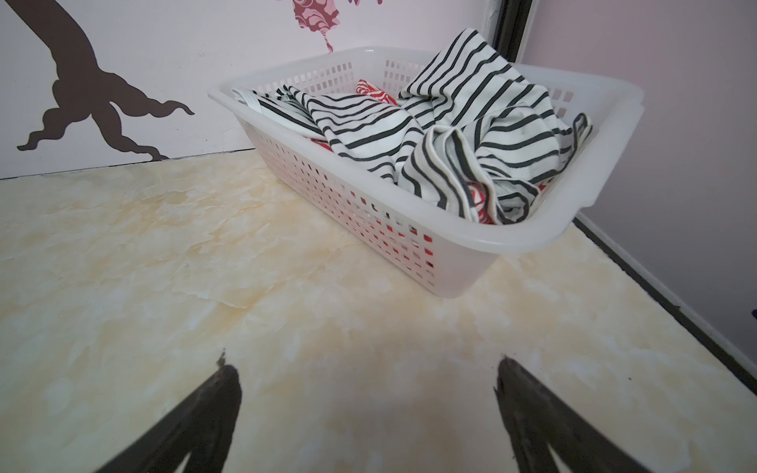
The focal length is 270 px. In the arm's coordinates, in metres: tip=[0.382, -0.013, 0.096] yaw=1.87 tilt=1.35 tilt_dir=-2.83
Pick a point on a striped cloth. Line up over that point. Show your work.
Striped cloth: pixel (506, 130)
Going straight down, the gripper lands at: (374, 446)
Gap right in the picture ~ 0.126 m
Gap up in the picture ~ 0.191 m
Picture right, in the arm's axes = (cos(yaw), sin(yaw)) = (cos(1.87), sin(1.87)) = (-0.295, 0.956)
Picture up, in the arm's axes = (-sin(yaw), cos(yaw)) = (-0.956, -0.295)
Move = gap right * picture right + gap up * picture up = 0.126 * (-0.295, 0.956) + 0.191 * (-0.956, -0.295) = (-0.220, 0.064) m
New position = tip + move = (0.382, -0.013) + (-0.220, 0.064) = (0.162, 0.051) m
Length of the move = sqrt((-0.220)**2 + 0.064**2) = 0.229 m
Lined up to begin with (within 0.02 m)? 0.229 >= 0.02, so no
